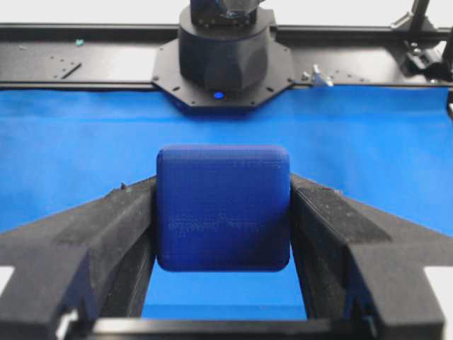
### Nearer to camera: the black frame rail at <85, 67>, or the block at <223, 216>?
block

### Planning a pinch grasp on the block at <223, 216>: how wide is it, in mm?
42

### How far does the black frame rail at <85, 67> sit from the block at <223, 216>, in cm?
61.7

